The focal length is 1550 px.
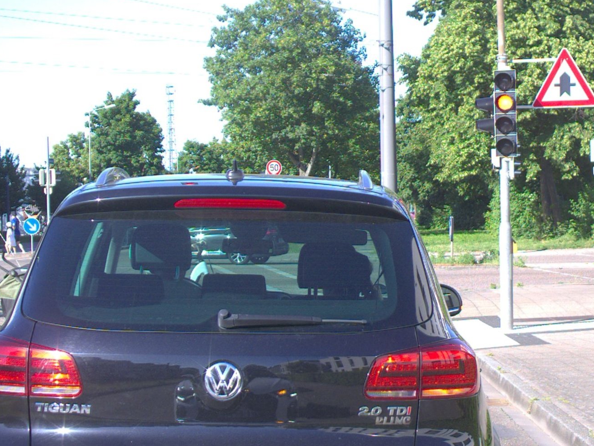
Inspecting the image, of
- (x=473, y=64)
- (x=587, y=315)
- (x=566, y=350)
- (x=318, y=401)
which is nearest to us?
(x=318, y=401)

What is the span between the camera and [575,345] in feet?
56.2

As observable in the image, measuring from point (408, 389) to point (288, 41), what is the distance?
6295 centimetres

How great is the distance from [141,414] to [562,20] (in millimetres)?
46210

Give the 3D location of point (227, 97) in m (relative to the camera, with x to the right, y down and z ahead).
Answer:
(-3.13, -5.64, 70.24)

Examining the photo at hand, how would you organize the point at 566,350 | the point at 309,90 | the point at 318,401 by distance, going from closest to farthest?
the point at 318,401
the point at 566,350
the point at 309,90

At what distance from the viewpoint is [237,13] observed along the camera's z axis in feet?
225

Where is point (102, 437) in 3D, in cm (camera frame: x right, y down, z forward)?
(-60, 65, 477)

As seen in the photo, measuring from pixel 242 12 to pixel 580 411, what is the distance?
193ft

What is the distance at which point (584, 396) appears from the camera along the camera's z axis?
12291 millimetres

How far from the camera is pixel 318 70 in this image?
66.6 m

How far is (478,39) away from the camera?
48.7m

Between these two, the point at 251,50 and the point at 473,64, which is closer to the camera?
the point at 473,64

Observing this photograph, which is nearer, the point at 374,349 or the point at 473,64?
the point at 374,349

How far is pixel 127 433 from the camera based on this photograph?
472cm

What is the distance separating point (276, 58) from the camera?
66.2 metres

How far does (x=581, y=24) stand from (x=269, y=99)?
2120 centimetres

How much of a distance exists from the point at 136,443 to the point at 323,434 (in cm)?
57

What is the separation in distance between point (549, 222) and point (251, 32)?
18747 mm

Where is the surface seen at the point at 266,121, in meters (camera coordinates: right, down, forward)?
(-1.37, -4.59, 70.92)

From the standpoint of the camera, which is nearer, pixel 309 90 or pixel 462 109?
pixel 462 109

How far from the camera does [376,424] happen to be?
4.67 m

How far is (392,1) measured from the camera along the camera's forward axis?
51474mm
